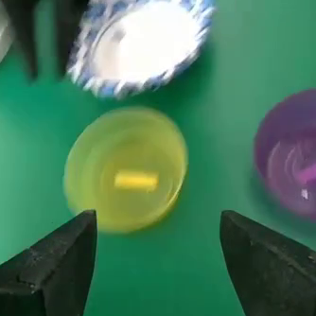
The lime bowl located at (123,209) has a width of 11.9 cm.
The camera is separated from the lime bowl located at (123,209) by 30.6 cm.
